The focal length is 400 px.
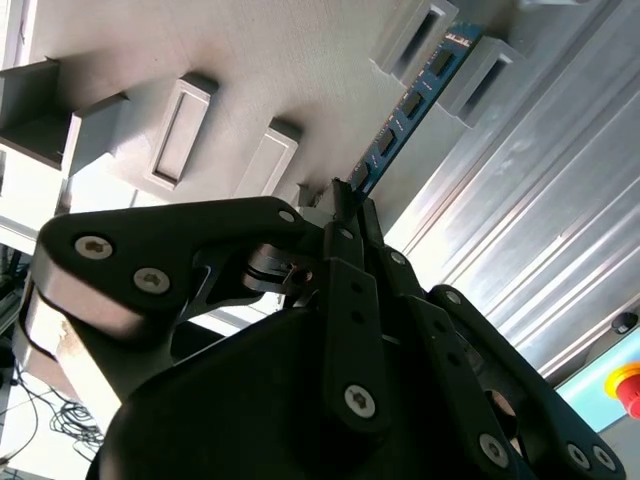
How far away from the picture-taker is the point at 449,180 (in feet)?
0.74

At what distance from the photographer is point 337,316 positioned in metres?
0.08

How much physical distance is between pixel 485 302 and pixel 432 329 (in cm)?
20.0

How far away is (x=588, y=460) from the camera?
82 mm

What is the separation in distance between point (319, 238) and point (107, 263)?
0.213 ft

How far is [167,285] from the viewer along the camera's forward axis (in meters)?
0.08

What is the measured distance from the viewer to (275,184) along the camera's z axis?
212mm

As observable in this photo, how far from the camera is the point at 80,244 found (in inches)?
2.97

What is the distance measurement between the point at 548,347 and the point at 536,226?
10.9 cm

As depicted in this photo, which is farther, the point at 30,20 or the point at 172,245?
the point at 30,20

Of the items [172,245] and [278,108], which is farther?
[278,108]

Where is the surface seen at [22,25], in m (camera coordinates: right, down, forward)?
(-0.144, -0.103, 0.191)

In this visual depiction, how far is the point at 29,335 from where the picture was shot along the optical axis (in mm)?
82

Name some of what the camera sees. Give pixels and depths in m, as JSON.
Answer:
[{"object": "grey holder plate", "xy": [301, 60], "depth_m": 0.189}]

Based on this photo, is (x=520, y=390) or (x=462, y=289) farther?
(x=462, y=289)

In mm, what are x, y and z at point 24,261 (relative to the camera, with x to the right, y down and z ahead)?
(-725, 61, 964)

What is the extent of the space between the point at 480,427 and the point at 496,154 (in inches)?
7.03

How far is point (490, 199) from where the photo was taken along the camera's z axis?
0.23 m
